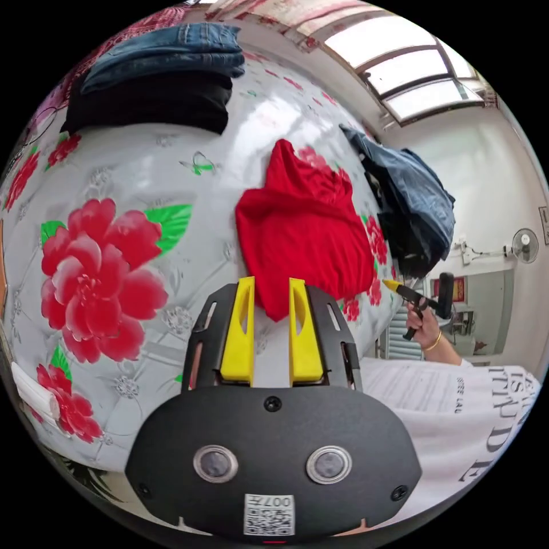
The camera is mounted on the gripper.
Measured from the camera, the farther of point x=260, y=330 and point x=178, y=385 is point x=260, y=330.
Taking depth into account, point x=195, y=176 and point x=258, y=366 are 29.7 cm apart.
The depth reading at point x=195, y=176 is 19.4 cm.
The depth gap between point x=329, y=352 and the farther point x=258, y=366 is 14.8 cm.
